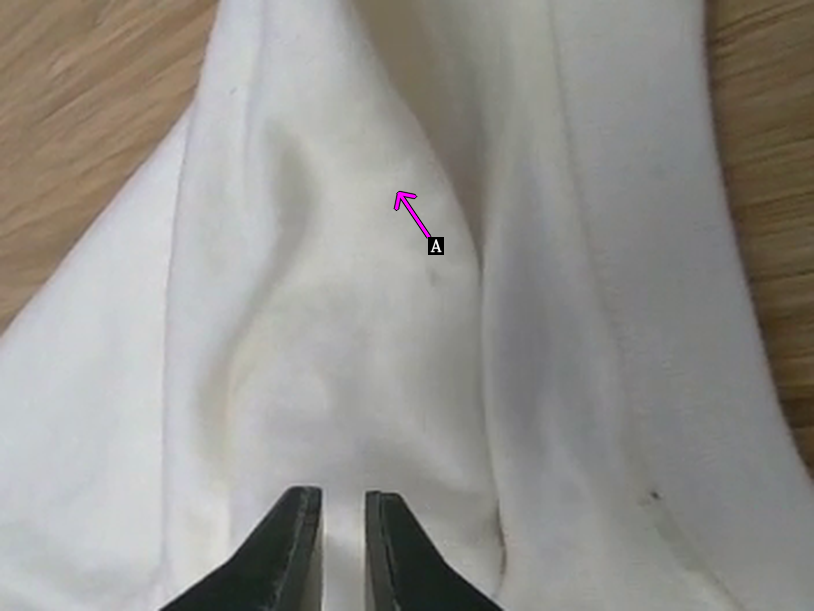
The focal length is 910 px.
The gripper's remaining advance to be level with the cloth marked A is 3.9cm.
